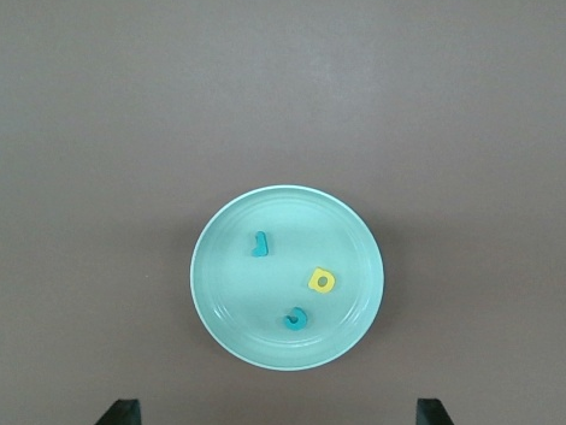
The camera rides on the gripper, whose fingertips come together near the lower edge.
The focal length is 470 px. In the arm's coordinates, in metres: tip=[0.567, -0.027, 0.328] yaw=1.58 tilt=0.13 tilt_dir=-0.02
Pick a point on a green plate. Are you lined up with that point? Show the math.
Green plate: pixel (234, 300)
Where the gripper would land: (300, 222)
Offset right in the picture ~ -0.074 m
Offset up in the picture ~ -0.083 m
Picture right, in the arm's axes = (cos(yaw), sin(yaw)) = (cos(1.58), sin(1.58)) = (-0.009, 1.000)
Picture up, in the arm's axes = (-sin(yaw), cos(yaw)) = (-1.000, -0.009)
Move = offset right * picture right + offset up * picture up = -0.074 * (-0.009, 1.000) + (-0.083) * (-1.000, -0.009) = (0.084, -0.073) m
Goal = tip + move = (0.567, -0.027) + (0.084, -0.073) = (0.651, -0.100) m
Length of the move = sqrt(0.084**2 + (-0.073)**2) = 0.111 m
Lined up (within 0.02 m)? 0.111 >= 0.02, so no
